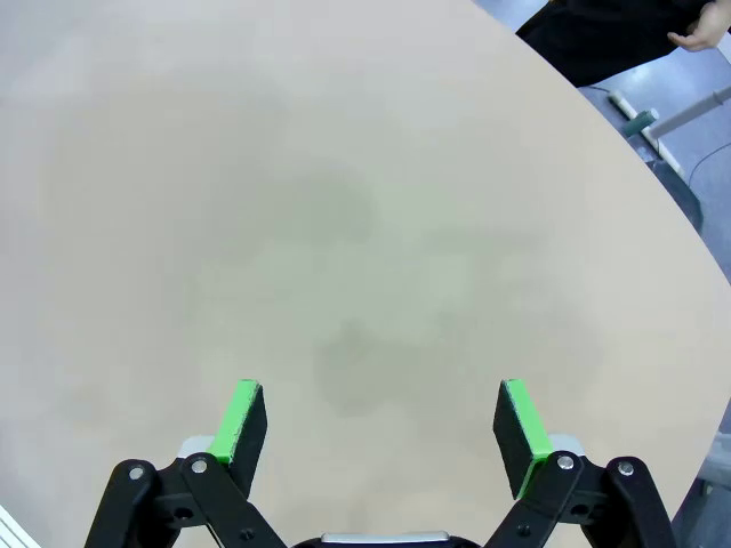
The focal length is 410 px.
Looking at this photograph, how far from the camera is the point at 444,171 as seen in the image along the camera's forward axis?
286 millimetres

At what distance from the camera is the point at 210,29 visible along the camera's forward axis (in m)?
0.267

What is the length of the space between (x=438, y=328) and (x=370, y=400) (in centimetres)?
6.5

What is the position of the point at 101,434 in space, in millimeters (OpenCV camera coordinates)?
(-177, 100, 223)

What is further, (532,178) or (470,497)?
(532,178)

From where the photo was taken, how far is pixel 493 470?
26.6 cm

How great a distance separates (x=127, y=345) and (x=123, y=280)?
0.042 meters

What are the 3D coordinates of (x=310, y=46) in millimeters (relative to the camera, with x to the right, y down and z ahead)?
(-44, -182, 280)

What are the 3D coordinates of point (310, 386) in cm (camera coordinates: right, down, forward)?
(-3.5, 6.4, 25.2)

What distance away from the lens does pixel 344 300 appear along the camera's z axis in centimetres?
26.2

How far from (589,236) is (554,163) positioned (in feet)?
0.218

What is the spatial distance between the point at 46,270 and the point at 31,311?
3.2cm

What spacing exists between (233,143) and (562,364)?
0.286m

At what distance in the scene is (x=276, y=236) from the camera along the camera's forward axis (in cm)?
25.9

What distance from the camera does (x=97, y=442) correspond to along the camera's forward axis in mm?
221

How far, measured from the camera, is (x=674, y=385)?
1.008 feet

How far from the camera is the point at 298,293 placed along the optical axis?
25.7 cm

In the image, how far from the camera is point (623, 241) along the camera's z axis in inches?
12.24

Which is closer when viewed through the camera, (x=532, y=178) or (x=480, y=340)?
(x=480, y=340)

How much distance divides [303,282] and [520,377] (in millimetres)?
165

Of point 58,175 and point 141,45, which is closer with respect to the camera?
point 58,175
